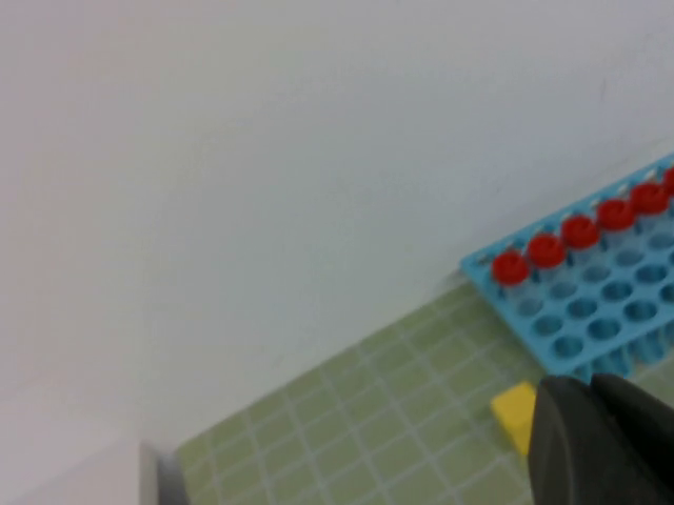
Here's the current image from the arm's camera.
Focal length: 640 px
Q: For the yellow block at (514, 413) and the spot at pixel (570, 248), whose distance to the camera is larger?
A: The spot at pixel (570, 248)
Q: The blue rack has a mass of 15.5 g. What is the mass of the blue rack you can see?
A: 15.5 g
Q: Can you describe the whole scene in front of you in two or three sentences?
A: A green surface marked with a grid of pale lines lies below a plain, pale wall. On the right is a light blue rack with rows of round holes, and a row of clear tubes with red caps stands along its back. A yellow object sits near the rack, and part of a dark gripper shows in the bottom right corner.
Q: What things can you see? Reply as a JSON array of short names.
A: ["blue rack", "red-capped tubes", "yellow object", "green gridded surface", "pale wall", "dark gripper"]
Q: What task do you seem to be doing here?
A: Possibly handling tubes in a rack
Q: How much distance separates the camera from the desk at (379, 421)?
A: Roughly 65.6 cm
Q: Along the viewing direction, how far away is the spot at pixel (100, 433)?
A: Roughly 70.8 cm
